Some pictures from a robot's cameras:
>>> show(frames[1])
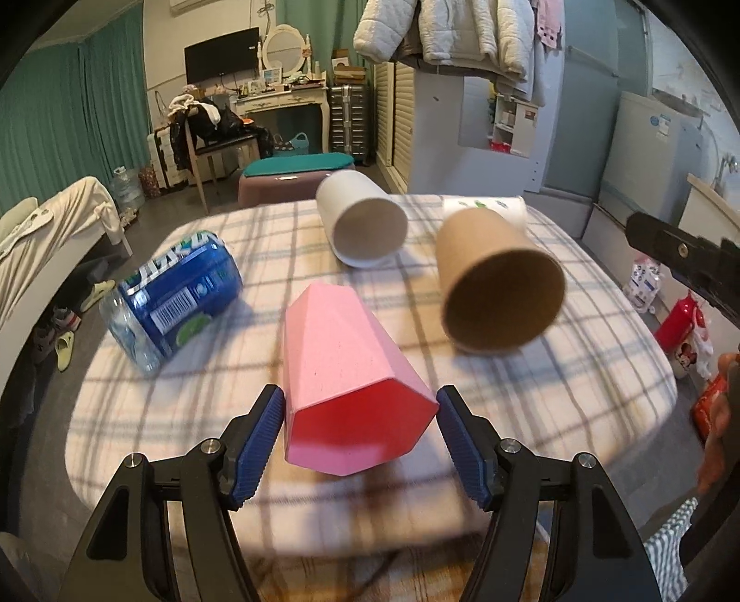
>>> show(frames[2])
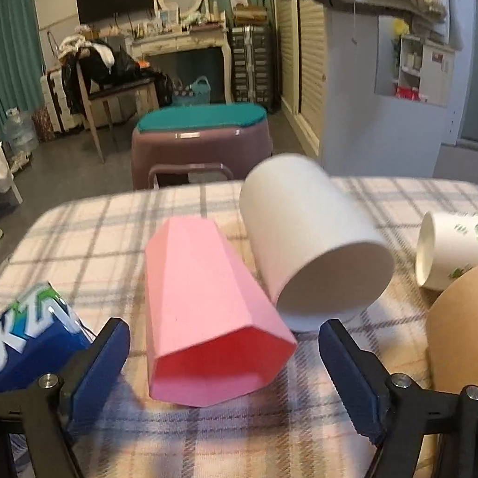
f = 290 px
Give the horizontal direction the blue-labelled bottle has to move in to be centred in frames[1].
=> right
